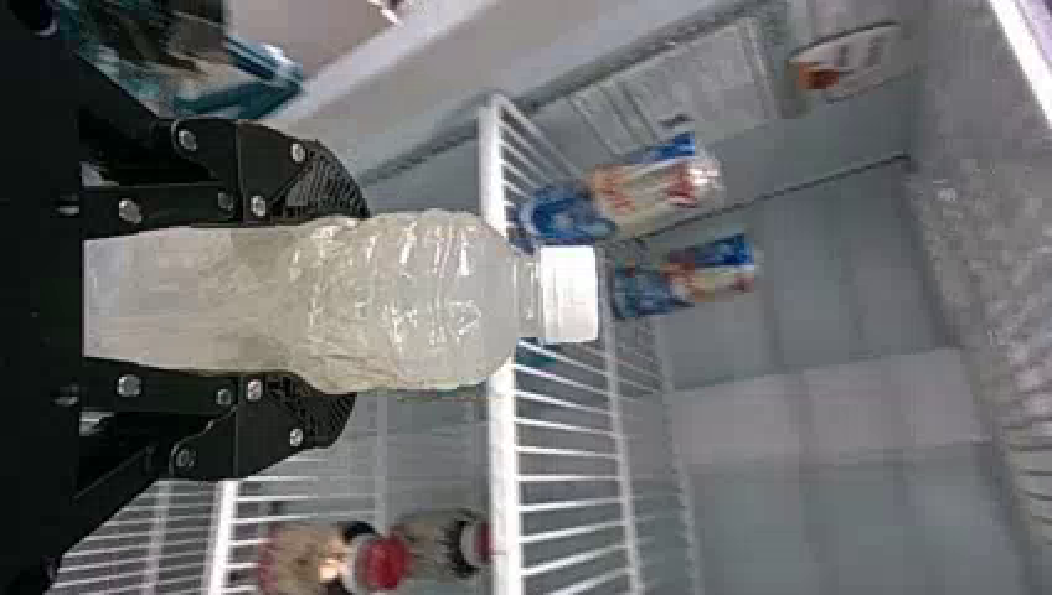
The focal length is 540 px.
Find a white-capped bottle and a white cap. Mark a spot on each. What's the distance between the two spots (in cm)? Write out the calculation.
White-capped bottle: pixel (393, 301), depth ≈ 14.5 cm
White cap: pixel (566, 271), depth ≈ 16.1 cm
Difference in the image plane ≈ 4.8 cm
Depth difference = 16.1 - 14.5 = 1.6 cm
Distance = sqrt(difference in the image plane^2 + depth difference^2) = sqrt(4.8^2 + 1.6^2) = 5.1 cm
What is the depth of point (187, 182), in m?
0.125
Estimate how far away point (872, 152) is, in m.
0.521
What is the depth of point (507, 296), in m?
0.156
